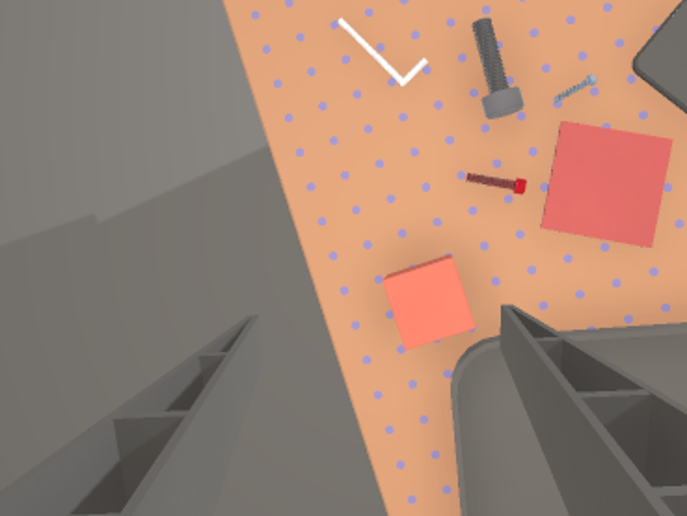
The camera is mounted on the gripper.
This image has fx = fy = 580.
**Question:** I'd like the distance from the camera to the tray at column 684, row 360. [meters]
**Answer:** 0.431 m

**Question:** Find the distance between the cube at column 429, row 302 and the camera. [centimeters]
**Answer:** 41.0 cm

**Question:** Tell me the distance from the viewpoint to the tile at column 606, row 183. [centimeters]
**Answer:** 43.0 cm

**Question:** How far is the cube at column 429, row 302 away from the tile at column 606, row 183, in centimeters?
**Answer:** 16.8 cm

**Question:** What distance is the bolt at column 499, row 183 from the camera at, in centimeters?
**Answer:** 44.0 cm

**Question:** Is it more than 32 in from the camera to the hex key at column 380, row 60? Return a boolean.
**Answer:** false

